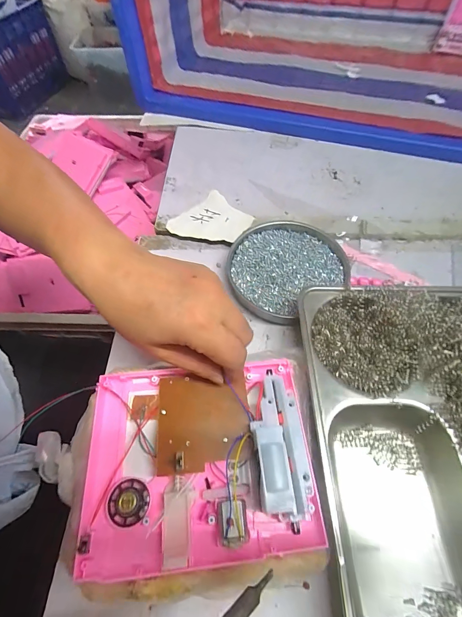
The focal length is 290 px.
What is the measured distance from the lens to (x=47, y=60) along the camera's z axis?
5.920 feet

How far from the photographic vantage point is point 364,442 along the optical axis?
0.26 m

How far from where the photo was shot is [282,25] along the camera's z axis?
0.69 m

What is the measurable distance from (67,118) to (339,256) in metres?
1.02

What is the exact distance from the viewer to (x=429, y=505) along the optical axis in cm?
23.7

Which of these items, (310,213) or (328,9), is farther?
(328,9)

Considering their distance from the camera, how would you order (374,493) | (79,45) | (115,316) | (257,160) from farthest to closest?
1. (79,45)
2. (257,160)
3. (374,493)
4. (115,316)

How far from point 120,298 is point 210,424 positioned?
0.12 meters

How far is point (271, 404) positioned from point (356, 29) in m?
0.86

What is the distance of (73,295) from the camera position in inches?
25.95

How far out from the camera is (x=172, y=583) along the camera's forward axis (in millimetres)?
183

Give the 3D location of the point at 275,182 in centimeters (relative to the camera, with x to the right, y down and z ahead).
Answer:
(6.6, -18.7, 43.7)

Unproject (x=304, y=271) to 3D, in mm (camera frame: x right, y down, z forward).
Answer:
(88, -44, 354)

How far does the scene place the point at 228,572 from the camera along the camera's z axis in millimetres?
189

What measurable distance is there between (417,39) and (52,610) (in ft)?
3.48

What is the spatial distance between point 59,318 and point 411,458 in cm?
64.3

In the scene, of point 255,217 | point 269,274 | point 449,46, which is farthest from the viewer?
point 449,46

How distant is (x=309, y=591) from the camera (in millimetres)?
212

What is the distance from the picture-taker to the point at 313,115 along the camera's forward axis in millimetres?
507

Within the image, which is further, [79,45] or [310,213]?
[79,45]

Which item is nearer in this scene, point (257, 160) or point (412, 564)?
point (412, 564)

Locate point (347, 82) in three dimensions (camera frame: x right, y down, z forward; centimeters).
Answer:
(22.8, -44.0, 57.5)

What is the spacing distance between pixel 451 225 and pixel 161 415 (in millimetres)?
429
